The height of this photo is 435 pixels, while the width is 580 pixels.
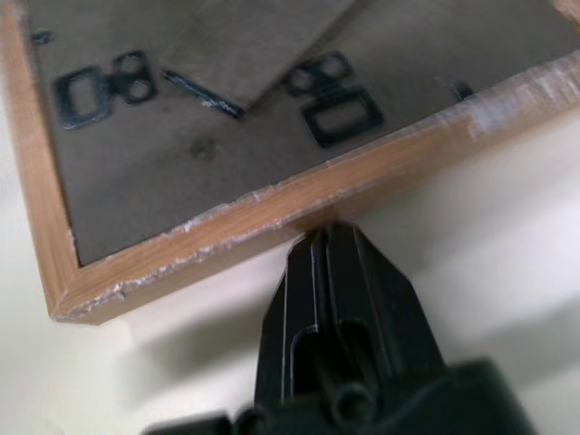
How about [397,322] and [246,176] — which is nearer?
[397,322]

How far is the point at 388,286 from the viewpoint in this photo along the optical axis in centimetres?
6.9

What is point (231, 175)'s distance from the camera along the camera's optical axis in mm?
94

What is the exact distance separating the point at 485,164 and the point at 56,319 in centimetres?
12.6

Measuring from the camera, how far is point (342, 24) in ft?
0.35

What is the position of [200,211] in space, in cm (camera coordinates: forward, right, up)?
(9.1, -2.2, 0.1)

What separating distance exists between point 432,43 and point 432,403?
96 mm

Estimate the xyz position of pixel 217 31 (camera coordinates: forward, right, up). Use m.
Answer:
(0.111, -0.021, 0.058)

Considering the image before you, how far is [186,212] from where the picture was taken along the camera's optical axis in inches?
3.61

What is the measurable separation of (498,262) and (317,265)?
0.195ft

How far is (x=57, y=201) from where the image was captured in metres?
0.10

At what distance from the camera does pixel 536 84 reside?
3.63 inches

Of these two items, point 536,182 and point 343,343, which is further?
point 536,182

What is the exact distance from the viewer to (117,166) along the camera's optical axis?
0.10 metres

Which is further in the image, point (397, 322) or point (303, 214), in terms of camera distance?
point (303, 214)

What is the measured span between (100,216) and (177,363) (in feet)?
0.16

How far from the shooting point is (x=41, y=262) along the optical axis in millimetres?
92

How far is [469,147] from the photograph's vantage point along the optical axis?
0.310 feet

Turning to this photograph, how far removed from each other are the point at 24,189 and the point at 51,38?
59 millimetres

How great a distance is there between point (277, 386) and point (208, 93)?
81 mm

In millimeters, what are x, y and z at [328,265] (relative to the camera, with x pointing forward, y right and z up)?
(79, 9, -10)
